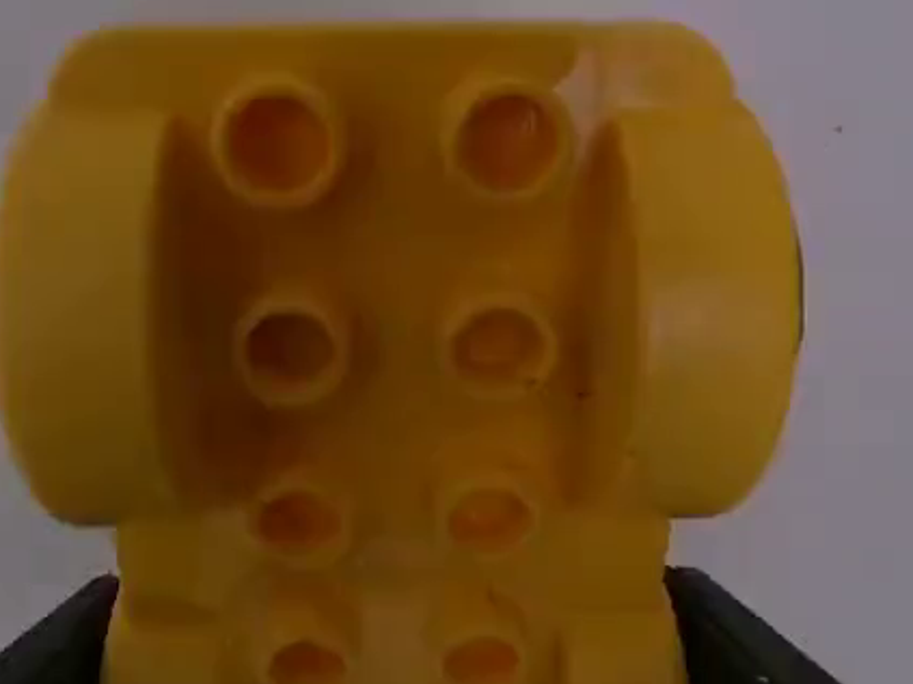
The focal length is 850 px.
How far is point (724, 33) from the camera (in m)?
0.133
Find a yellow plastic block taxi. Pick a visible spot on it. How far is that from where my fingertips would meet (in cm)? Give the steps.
Where the fingertips would meet: pixel (398, 620), depth ≈ 9.5 cm
Yellow plastic block taxi: pixel (387, 285), depth ≈ 6.9 cm
Ahead = object depth - fingertip depth = 6.9 - 9.5 = -2.6 cm
Right of the fingertips ≈ -0.1 cm
Down from the fingertips ≈ -3.7 cm
Distance = √(ahead² + right² + down²) = √((-2.6)² + (-0.1)² + (-3.7)²) = 4.5 cm
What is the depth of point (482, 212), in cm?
6.7
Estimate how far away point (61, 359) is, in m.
0.062
